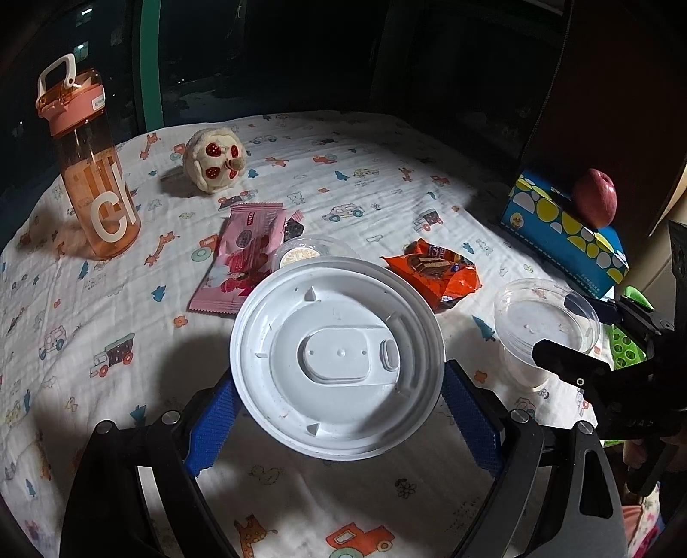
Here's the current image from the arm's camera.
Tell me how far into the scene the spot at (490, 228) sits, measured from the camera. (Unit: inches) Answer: It's roughly 13.3 in from the lens.
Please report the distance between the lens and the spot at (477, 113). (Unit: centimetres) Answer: Estimated at 48.9 cm.
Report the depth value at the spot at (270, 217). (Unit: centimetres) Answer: 24.0 cm, roughly.
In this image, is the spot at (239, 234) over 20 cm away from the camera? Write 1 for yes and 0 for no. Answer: 1
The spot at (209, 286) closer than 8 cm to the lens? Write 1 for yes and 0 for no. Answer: 0
